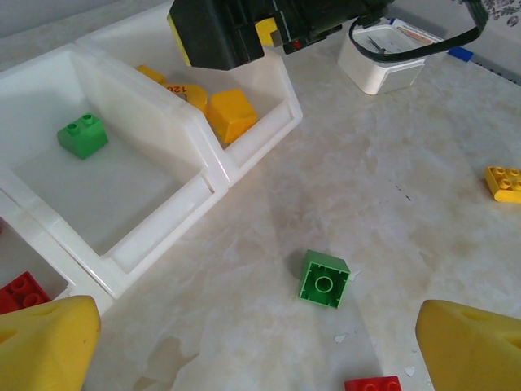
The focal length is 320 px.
If a banner gradually covered the image from the top down, which of the small white clock near (376, 77) or the upturned green lego near (325, 280) would be hidden first? -> the small white clock
If someone accidentally deleted half the image and the small white clock near (376, 77) survived, which half went, right or left? -> left
With columns numbered from the left edge, is the column shift that would bring the small white clock near (376, 77) to the centre positive or negative? -> negative
Rotating the picture 90 degrees counterclockwise, which would sit farther right, the upturned green lego near (325, 280) or the small white clock near (376, 77)? -> the upturned green lego
